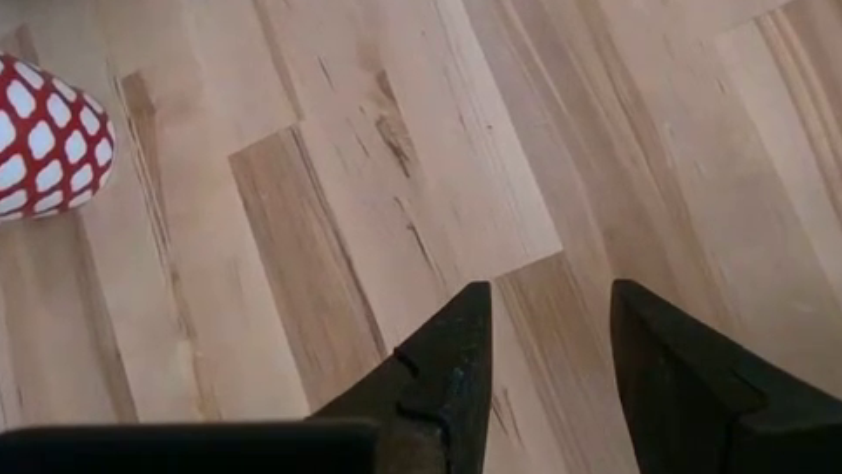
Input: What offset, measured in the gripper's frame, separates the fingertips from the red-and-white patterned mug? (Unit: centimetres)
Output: Left: 21.0 cm, then up: 0.5 cm, then forward: 13.3 cm.
